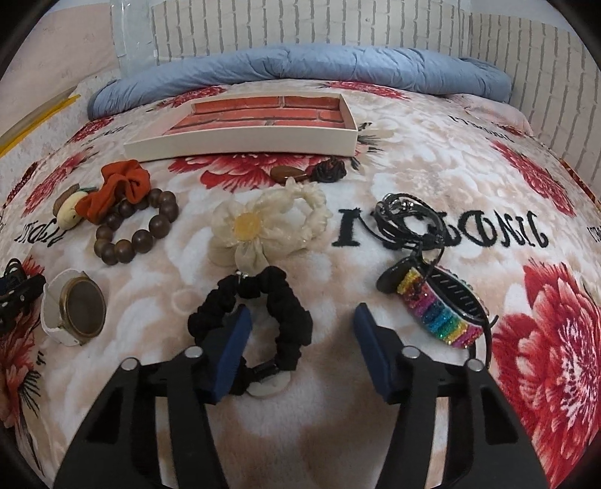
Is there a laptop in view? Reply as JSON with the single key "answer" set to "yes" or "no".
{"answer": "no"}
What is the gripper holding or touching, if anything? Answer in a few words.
Possibly touching a black scrunchie
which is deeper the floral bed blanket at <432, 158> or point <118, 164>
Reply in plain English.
Looks like the floral bed blanket at <432, 158>.
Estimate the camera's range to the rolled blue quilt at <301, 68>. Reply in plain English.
Roughly 0.644 metres.
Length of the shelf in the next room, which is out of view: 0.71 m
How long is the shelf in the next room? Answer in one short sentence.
The shelf in the next room is 0.71 m long.
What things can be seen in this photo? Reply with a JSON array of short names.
["floral blanket", "rolled blue bedding", "shallow box", "orange scrunchie", "brown beaded bracelet", "cream flower hair tie", "black scrunchie", "round watch-like item with a white band", "multicoloured jewelled hair clip", "black cords", "black gripper fingers"]
